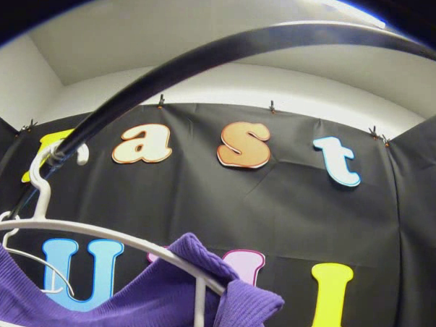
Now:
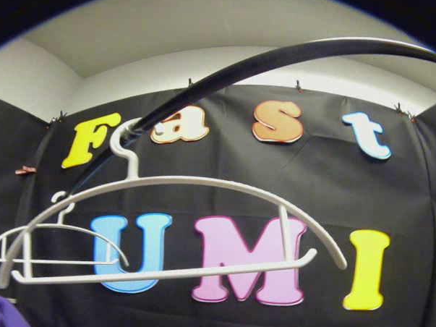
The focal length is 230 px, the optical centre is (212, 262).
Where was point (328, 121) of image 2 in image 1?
[298, 145]
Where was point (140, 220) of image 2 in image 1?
[92, 245]
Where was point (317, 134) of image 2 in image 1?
[285, 160]
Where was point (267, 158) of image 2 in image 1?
[230, 185]
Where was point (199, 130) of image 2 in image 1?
[162, 151]
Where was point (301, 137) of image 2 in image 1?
[268, 162]
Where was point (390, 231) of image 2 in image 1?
[354, 264]
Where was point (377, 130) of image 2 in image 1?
[349, 156]
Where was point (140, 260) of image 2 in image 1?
[90, 289]
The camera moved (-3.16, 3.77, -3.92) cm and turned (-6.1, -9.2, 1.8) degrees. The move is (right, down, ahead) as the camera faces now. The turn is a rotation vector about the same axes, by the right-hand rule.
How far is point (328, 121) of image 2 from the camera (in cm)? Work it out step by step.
Match in image 1: (298, 145)
Lens distortion: too large to triangulate
Estimated depth ≈ 65.9 cm
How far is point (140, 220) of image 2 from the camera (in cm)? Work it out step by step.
Match in image 1: (92, 245)
Lens distortion: too large to triangulate
Estimated depth ≈ 73.9 cm
